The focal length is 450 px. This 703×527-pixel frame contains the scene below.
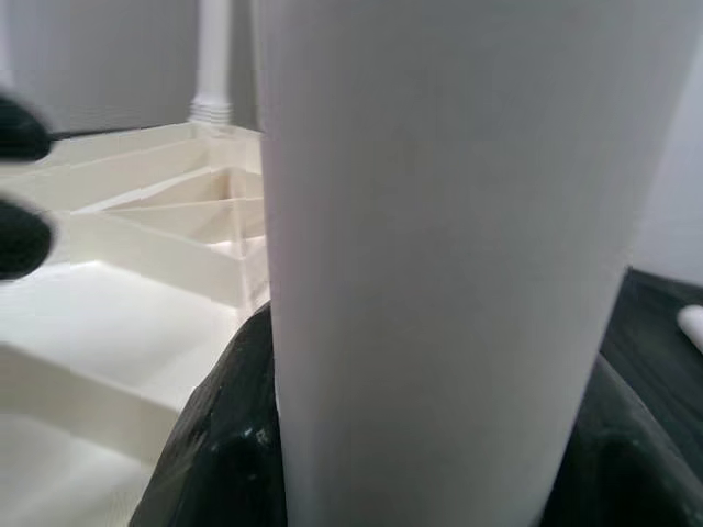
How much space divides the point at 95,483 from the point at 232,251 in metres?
0.193

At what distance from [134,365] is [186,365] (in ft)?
0.075

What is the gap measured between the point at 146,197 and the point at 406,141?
1.230ft

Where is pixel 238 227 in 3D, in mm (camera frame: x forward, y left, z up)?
(360, 91, 24)

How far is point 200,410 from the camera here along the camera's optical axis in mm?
60

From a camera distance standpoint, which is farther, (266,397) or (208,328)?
(208,328)

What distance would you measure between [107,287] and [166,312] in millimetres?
42

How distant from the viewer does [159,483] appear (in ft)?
0.183

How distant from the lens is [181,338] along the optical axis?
0.772 ft

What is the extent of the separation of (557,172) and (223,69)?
0.500 m

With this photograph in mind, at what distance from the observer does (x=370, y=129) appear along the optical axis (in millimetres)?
49

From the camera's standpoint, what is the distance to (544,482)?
5.8cm

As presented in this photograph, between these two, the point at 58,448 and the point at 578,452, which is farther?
the point at 58,448

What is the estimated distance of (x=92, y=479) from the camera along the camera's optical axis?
0.157 meters

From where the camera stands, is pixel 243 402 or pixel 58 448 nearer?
pixel 243 402

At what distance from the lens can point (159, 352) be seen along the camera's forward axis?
22.0 centimetres

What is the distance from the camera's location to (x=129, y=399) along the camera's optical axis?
185mm

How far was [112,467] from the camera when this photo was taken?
6.40 inches

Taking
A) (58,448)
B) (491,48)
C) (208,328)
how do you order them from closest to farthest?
1. (491,48)
2. (58,448)
3. (208,328)

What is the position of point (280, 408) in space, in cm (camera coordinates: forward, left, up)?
(6.0, 0.9, -2.0)

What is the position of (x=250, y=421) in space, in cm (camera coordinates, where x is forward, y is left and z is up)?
(5.7, 1.3, -2.1)

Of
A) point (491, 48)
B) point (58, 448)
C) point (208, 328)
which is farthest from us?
point (208, 328)
